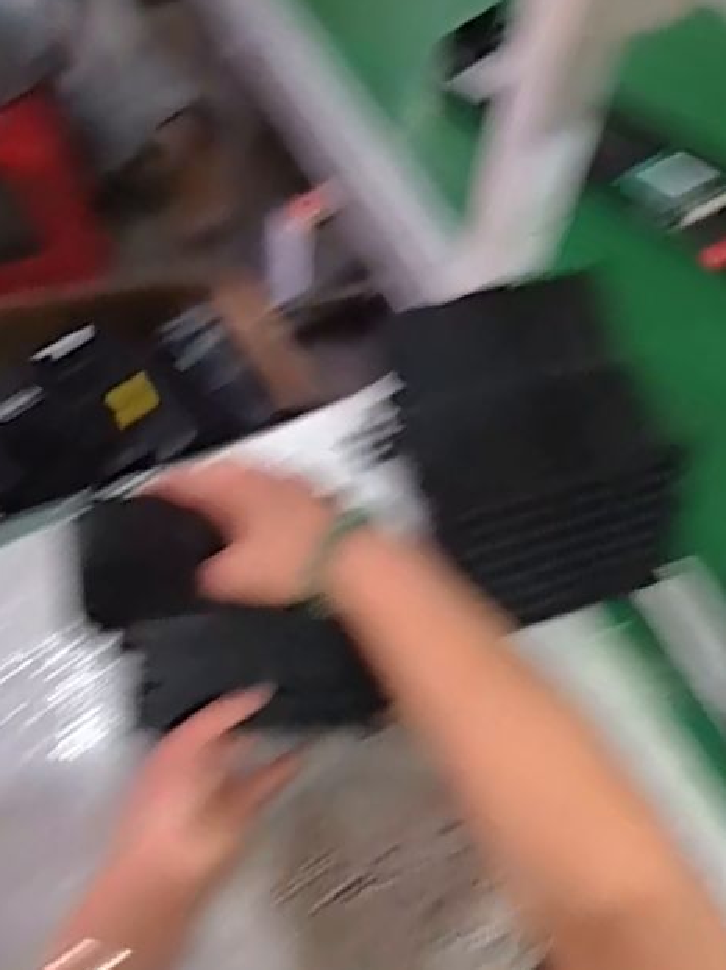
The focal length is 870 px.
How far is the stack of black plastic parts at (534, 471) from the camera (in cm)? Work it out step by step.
Opposite edges: (475, 292), (605, 601)
Physical size ≈ 23.6 cm
Size in the image = √((605 − 475)² + (601 − 292)²) = 335 px
Distance from the camera = focal length × physical size ÷ size in the image = 870 × 23.6 ÷ 335 = 61.3 cm
